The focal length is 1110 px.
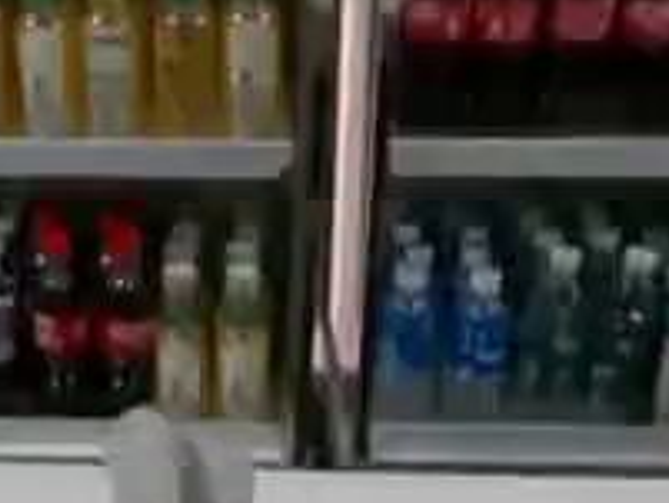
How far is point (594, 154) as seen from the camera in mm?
1175

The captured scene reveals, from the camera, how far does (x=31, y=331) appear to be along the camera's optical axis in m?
1.223

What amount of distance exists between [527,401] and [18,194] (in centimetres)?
66.5

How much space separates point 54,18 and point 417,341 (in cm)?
51.4

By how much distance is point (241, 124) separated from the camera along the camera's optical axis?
3.807 feet

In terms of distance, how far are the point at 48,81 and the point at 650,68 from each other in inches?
24.24

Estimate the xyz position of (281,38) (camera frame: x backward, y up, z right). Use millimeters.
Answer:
(-1150, 215, -59)

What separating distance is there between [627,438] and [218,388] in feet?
1.505

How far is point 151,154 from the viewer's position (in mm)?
1137

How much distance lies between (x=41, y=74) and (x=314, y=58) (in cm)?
29.2

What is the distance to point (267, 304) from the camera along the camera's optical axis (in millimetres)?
1236

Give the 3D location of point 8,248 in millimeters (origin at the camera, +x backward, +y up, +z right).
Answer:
(-1244, 5, -379)

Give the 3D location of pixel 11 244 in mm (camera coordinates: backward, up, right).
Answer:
(-1252, 9, -378)

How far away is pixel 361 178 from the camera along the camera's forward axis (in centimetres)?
108.1

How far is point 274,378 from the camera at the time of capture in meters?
1.253

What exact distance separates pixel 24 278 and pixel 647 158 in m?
0.675

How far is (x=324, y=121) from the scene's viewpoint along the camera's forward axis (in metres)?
1.049

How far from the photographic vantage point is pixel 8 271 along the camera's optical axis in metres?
1.214
